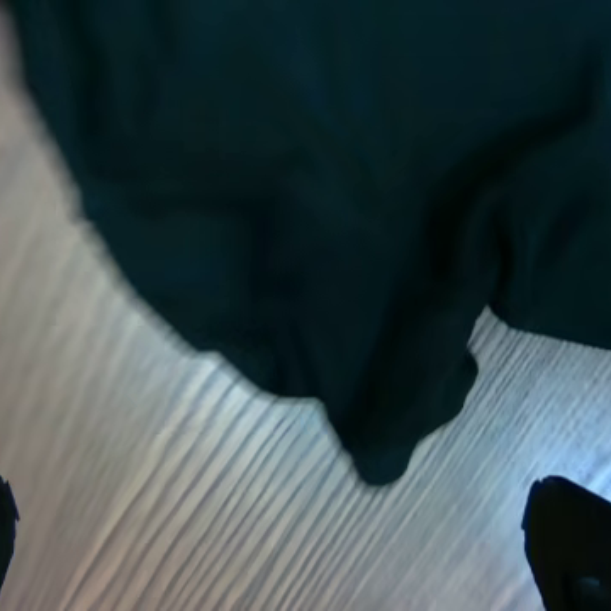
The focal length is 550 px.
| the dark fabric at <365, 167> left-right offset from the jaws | Right: 3.7 centimeters |
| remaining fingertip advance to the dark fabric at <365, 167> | 14.8 centimeters |
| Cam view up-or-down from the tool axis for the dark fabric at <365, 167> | Up |
